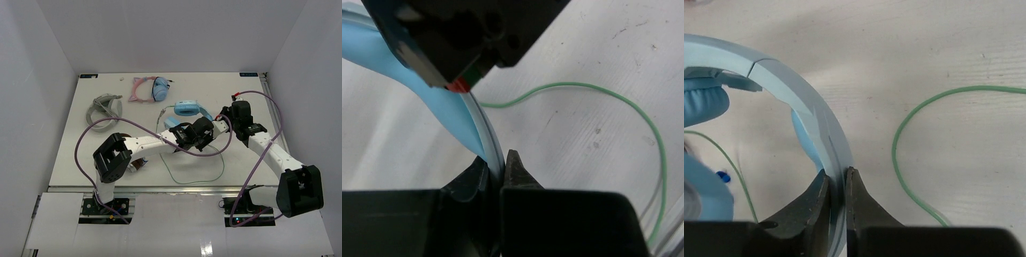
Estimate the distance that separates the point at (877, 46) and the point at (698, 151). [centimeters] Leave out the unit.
35.6
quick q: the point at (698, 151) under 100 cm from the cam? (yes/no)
Yes
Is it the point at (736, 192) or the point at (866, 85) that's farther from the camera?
point at (736, 192)
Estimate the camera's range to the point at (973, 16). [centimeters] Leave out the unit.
22.4
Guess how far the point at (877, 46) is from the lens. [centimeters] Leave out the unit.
26.8
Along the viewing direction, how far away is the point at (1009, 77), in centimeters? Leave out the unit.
21.3
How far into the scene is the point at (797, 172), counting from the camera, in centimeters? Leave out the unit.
33.2
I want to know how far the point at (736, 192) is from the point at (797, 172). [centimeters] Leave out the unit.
13.0
